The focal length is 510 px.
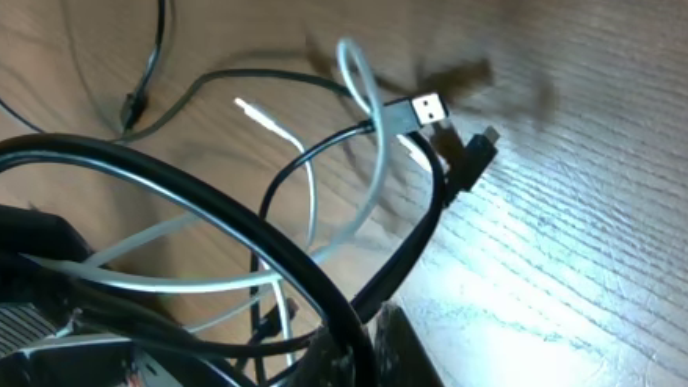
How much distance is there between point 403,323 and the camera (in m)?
0.086

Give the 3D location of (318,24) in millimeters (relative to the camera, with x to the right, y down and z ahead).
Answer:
(-13, -90, 268)

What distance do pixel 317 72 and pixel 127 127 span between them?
19.7 cm

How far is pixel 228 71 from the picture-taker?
31.8 cm

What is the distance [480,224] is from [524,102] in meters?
0.063

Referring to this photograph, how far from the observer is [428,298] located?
27.6cm

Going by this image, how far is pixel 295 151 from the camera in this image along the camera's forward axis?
30.4 centimetres

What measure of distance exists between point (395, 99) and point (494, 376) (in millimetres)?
152

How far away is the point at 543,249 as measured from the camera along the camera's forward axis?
23.1 centimetres

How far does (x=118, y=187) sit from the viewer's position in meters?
0.437

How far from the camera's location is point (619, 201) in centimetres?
20.5

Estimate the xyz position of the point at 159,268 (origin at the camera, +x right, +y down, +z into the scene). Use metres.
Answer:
(-0.156, 0.063, 0.434)

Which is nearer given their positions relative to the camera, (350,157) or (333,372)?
(333,372)

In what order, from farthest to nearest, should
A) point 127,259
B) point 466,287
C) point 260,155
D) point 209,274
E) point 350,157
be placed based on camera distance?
point 127,259, point 209,274, point 260,155, point 350,157, point 466,287

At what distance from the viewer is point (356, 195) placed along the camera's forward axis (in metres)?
0.286

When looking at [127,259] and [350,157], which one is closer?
[350,157]

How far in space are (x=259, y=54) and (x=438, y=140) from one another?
12.3cm
